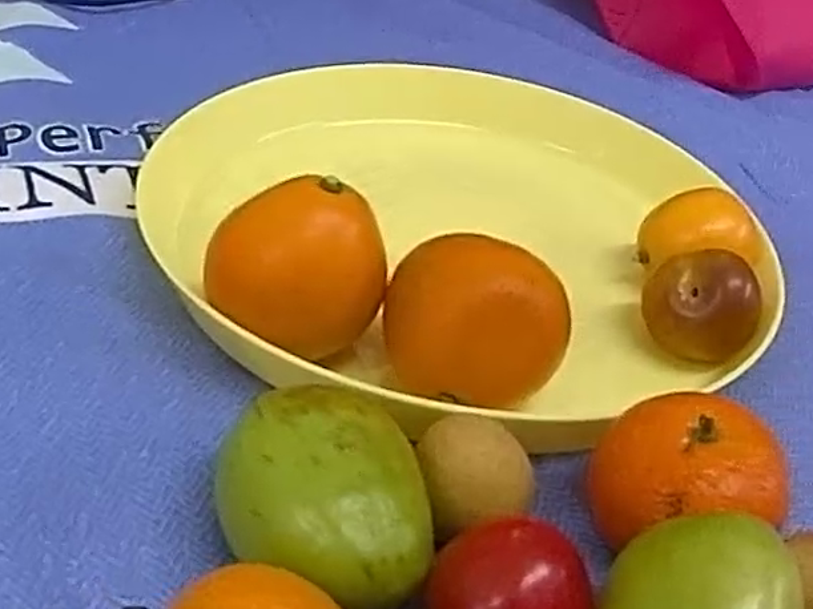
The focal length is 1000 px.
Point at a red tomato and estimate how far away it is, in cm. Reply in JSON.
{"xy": [510, 593], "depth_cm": 15.7}
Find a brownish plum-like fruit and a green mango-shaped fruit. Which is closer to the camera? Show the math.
Brownish plum-like fruit: pixel (701, 305), depth ~ 23.5 cm
Green mango-shaped fruit: pixel (322, 500), depth ~ 17.0 cm
Depths: 17.0 < 23.5
Closer to the camera: green mango-shaped fruit
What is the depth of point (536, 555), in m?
0.16
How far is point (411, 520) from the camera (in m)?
0.17
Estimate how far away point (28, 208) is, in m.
0.28
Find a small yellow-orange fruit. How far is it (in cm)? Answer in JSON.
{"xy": [701, 222], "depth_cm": 25.6}
